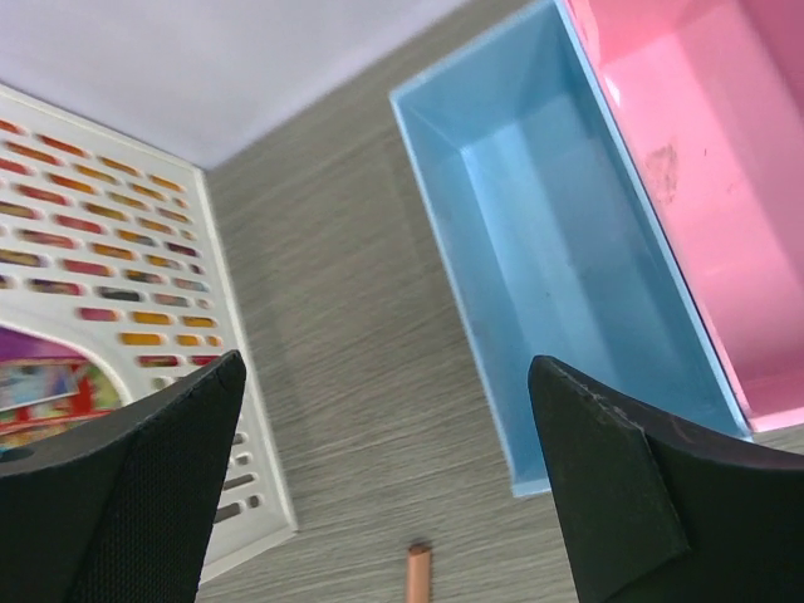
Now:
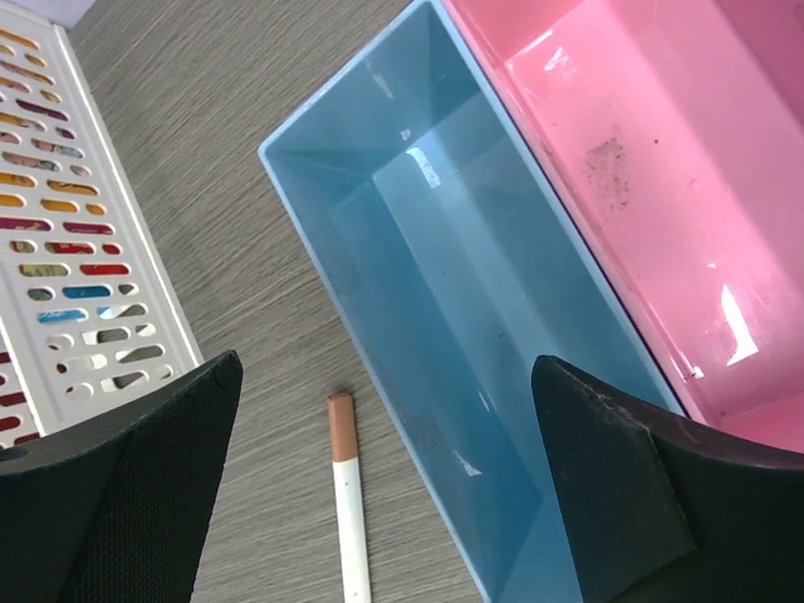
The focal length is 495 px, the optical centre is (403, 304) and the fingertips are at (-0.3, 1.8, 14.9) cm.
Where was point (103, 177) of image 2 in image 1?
[220, 308]
